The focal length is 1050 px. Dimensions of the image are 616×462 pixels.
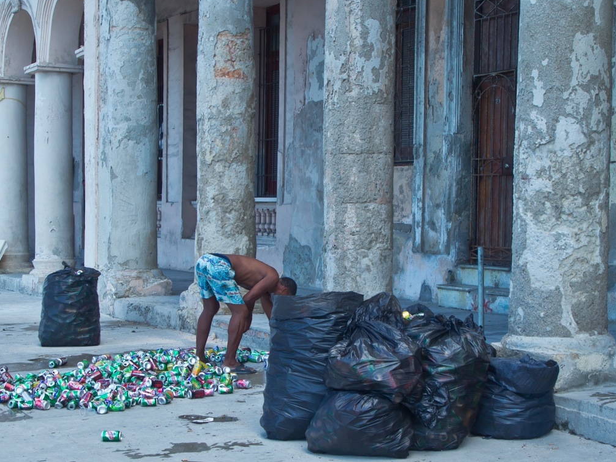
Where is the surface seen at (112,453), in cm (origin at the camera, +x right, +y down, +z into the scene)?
(-108, 123, 576)

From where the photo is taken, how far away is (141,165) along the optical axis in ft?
40.6

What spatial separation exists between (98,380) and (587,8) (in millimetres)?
4244

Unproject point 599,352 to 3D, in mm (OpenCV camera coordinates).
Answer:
(1805, 752, 6479)

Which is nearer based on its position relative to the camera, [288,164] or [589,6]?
[589,6]

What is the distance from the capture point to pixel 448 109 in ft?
37.8

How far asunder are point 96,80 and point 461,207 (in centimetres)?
491

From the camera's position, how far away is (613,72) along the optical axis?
370 inches

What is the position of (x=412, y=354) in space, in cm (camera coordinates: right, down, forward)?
(56, 66, 557)

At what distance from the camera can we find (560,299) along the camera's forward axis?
21.3 ft

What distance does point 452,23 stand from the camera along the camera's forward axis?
1151 cm

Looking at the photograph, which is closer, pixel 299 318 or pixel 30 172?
pixel 299 318

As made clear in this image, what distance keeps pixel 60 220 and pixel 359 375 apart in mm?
10325

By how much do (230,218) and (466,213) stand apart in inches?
107

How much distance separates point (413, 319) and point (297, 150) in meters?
8.09

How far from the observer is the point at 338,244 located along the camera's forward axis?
830 cm

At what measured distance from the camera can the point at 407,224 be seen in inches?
477

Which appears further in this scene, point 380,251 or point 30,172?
point 30,172

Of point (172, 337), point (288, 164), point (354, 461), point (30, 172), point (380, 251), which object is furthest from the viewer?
point (30, 172)

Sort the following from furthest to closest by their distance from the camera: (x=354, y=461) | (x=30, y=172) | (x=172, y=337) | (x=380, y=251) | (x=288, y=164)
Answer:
(x=30, y=172), (x=288, y=164), (x=172, y=337), (x=380, y=251), (x=354, y=461)

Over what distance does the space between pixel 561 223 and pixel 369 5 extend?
2701 millimetres

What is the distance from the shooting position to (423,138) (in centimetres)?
1188

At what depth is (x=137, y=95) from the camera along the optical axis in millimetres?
12310
